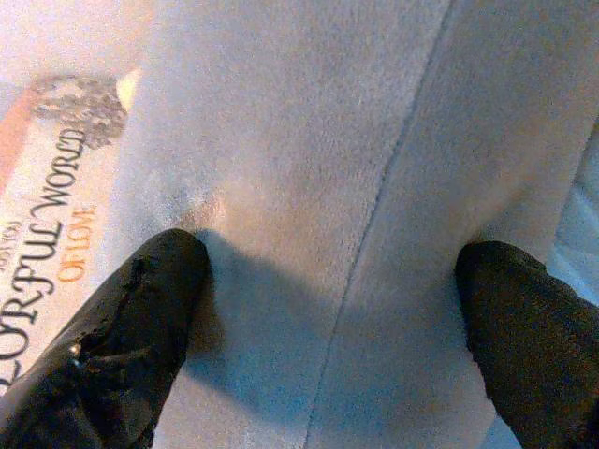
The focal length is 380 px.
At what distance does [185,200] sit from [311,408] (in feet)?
0.198

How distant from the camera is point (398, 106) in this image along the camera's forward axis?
2.77 inches

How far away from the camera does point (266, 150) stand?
3.35 inches

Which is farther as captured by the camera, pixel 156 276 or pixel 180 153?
pixel 180 153

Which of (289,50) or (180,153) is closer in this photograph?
(289,50)

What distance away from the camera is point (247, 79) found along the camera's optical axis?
0.279ft

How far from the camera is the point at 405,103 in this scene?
2.76 inches

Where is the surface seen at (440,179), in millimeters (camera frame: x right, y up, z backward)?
(29, 9, -77)

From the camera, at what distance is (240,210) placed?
3.58 inches

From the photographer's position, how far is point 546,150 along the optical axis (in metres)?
0.087

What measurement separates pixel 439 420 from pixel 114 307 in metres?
0.081

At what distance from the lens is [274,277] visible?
0.088m

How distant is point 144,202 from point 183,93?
0.034m

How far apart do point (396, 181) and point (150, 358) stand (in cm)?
5.5

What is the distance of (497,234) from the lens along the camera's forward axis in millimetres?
93

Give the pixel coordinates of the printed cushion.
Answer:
(47, 235)

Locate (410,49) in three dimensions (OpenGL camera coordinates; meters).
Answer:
(0.020, 0.031, -0.067)
